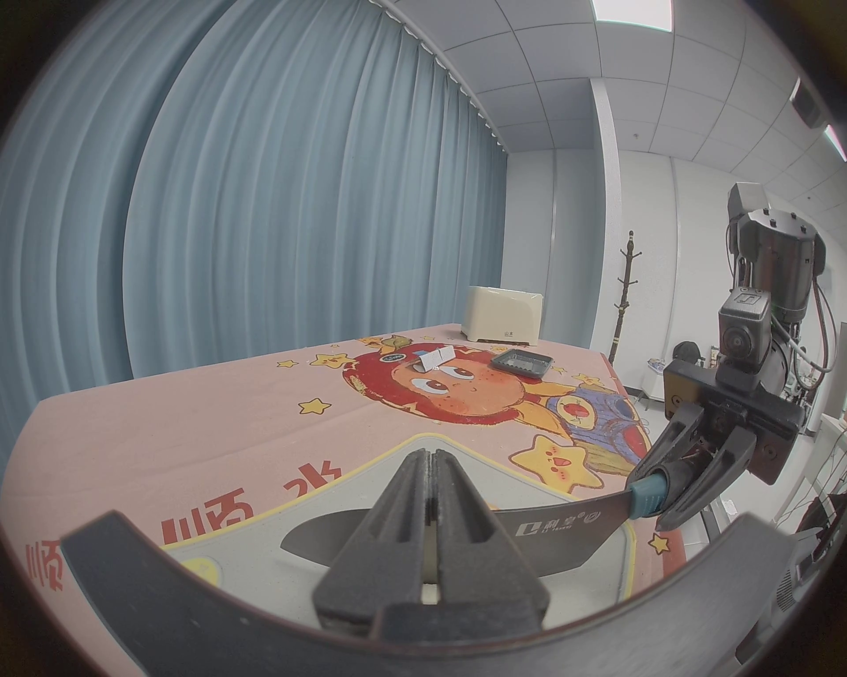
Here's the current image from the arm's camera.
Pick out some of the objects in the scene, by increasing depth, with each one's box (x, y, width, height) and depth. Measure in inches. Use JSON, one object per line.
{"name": "black plastic tray", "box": [491, 349, 63, 30], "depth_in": 18.7}
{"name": "cream toaster", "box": [461, 286, 82, 60], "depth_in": 24.9}

